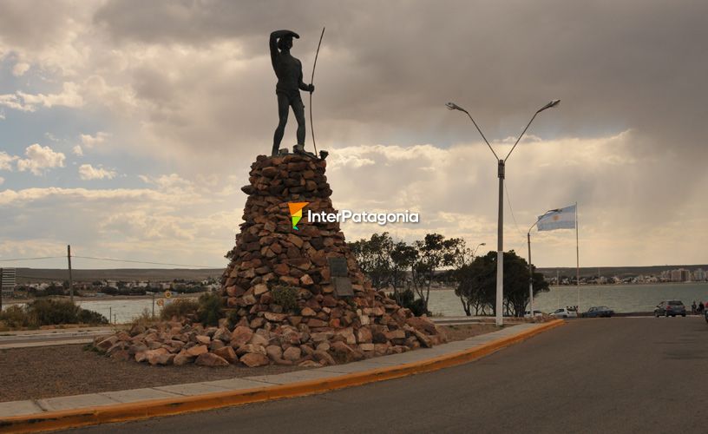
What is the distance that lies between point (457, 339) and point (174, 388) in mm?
10661

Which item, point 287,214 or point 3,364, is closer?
point 3,364

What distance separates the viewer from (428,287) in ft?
177

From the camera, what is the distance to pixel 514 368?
41.4ft

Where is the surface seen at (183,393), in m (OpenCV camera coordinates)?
(-2.48, 2.56, 9.30)

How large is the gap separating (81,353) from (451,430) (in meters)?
10.3

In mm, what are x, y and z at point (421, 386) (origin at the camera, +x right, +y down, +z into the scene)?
(1103, 2782, 10500)

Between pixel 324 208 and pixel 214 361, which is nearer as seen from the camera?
pixel 214 361

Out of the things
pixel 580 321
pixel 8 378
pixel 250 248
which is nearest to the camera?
pixel 8 378

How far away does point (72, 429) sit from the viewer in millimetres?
7699

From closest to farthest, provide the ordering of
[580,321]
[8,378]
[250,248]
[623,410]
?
[623,410], [8,378], [250,248], [580,321]

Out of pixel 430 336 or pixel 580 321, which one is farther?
pixel 580 321

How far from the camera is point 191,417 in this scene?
27.2 feet

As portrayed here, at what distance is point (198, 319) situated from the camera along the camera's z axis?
1579cm

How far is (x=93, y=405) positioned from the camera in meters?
8.37

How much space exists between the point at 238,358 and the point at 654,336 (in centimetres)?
1361

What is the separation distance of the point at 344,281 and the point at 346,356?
3.02m

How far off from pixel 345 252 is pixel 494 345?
4.81 metres

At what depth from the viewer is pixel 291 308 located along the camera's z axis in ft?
48.4

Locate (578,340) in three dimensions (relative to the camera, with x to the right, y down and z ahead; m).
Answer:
(6.70, 3.70, 19.14)

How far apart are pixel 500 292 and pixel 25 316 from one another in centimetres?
2241

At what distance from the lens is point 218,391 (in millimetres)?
9383

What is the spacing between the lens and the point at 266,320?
1445 cm
